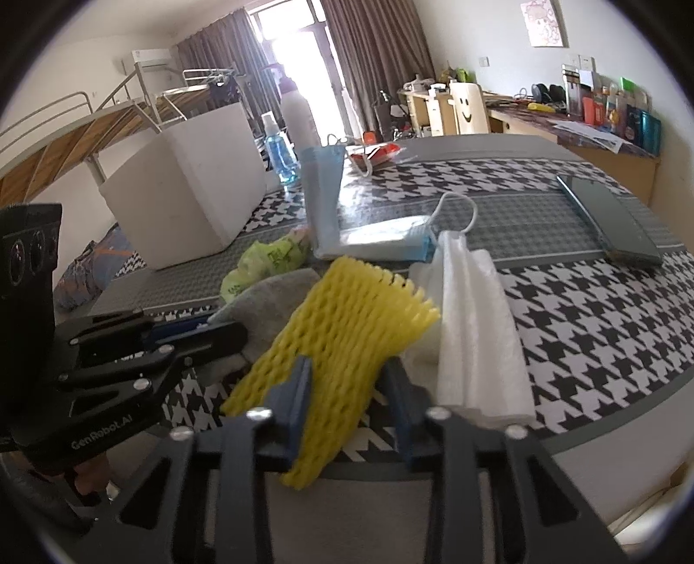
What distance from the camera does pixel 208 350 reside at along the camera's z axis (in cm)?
12.5

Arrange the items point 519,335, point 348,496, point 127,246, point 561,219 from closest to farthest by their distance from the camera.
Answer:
point 348,496 → point 519,335 → point 561,219 → point 127,246

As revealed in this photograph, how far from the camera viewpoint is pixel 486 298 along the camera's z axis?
0.436 feet

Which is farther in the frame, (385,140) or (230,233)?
(385,140)

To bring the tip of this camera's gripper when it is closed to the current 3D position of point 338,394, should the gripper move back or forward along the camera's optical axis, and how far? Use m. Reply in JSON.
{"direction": "back", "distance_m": 0.020}

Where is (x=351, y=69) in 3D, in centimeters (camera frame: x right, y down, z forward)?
(5.8, -296.8, 254.8)

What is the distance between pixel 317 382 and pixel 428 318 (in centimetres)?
5.9

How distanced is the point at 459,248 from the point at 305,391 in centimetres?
13.0

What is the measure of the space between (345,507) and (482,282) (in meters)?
0.139

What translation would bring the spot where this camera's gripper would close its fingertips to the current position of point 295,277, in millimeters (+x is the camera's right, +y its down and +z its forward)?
(-35, -48, 40)

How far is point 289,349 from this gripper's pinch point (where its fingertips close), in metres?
0.032

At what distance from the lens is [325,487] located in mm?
98

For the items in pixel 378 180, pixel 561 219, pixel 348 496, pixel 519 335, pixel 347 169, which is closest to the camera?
pixel 348 496

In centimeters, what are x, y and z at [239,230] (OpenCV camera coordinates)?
(-13.4, -8.0, 30.4)

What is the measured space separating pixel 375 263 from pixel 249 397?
135 mm

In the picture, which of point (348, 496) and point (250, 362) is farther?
point (250, 362)

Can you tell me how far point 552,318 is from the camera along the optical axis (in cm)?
12.8

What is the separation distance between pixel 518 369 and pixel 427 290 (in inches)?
3.03

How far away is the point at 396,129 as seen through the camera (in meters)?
2.580

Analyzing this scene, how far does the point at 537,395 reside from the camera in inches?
3.99

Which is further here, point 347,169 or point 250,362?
point 347,169

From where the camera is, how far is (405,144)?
1.416ft

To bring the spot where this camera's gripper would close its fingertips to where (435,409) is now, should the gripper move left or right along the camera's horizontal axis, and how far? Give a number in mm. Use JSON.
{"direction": "right", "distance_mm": 28}

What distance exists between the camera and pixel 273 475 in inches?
4.16

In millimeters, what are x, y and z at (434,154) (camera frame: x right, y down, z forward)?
(138, -223, 362)

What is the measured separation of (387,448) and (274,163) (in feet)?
1.429

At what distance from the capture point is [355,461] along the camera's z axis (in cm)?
10.5
